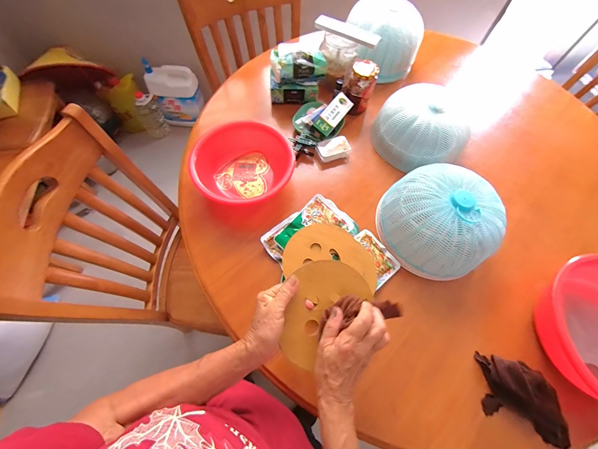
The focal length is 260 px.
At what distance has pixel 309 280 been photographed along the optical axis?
0.40 m

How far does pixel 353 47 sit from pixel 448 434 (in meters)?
0.88

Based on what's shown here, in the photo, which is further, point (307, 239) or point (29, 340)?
point (29, 340)

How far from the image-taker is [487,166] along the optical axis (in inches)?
26.87

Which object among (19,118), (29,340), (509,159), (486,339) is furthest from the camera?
(19,118)

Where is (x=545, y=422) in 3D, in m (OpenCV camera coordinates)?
(0.417, 0.335, 0.440)

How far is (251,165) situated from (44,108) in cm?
115.0

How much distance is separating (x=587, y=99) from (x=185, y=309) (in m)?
1.72

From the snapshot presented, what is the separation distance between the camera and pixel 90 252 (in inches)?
24.20

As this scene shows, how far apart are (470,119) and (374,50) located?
0.33m

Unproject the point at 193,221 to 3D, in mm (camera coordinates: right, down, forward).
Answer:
(-239, -7, 588)

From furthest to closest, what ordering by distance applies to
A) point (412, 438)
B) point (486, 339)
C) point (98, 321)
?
1. point (98, 321)
2. point (486, 339)
3. point (412, 438)

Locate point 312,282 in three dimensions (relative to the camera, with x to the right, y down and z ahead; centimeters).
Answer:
(2.0, 8.8, 39.7)

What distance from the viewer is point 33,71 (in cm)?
119.8

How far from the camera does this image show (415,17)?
740 mm

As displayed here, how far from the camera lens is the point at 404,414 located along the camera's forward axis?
45.8 centimetres

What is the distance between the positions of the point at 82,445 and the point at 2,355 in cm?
112.5

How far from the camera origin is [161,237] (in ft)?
2.72

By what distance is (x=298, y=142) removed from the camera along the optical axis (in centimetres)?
65.6

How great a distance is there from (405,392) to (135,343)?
1.20 meters

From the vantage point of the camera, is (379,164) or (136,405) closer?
(136,405)

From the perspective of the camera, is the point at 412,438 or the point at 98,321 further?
the point at 98,321

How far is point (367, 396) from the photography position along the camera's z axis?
1.572ft
